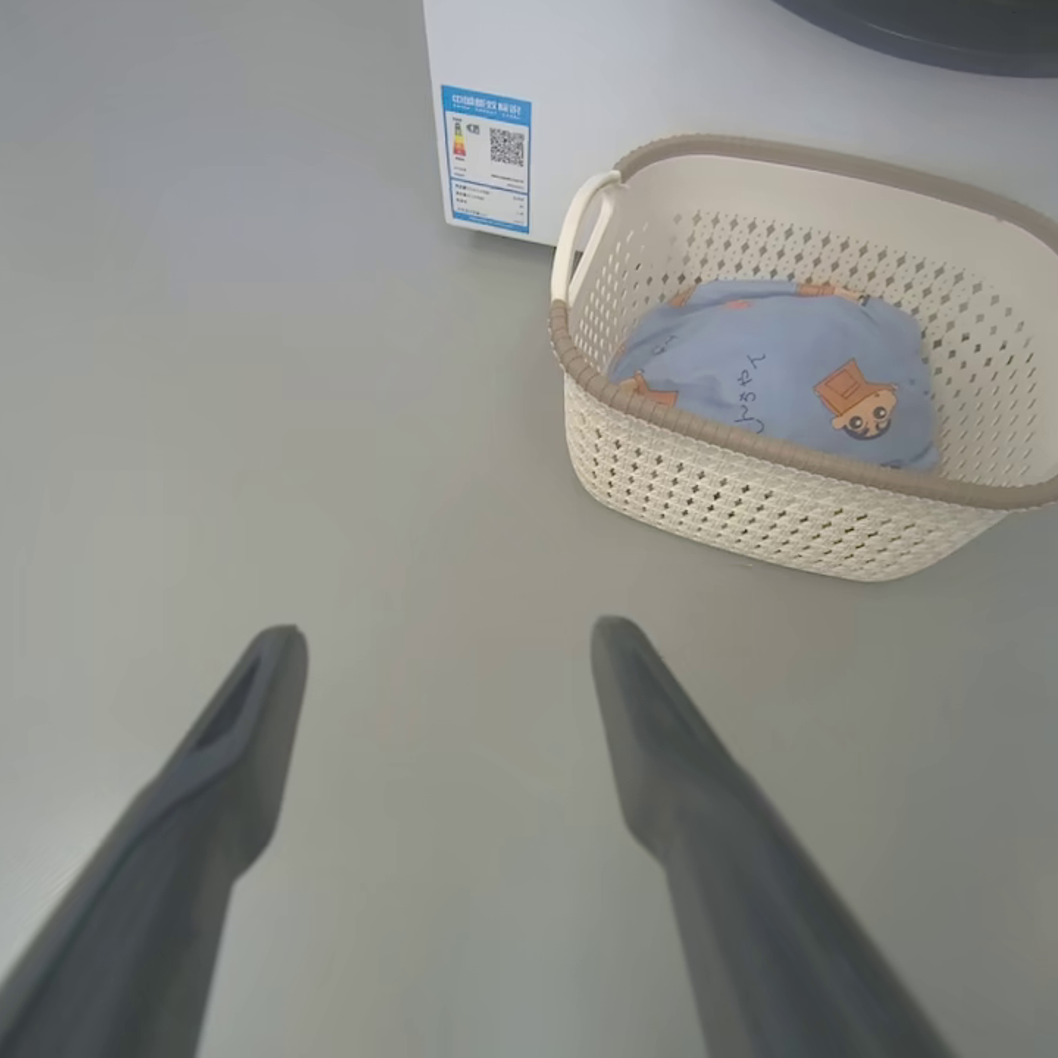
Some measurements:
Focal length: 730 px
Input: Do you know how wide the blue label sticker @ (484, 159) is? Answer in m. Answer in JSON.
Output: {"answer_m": 0.06}
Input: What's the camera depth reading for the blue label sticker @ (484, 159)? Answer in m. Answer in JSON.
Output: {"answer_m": 0.52}
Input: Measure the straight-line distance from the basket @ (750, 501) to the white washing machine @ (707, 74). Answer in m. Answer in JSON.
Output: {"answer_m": 0.25}
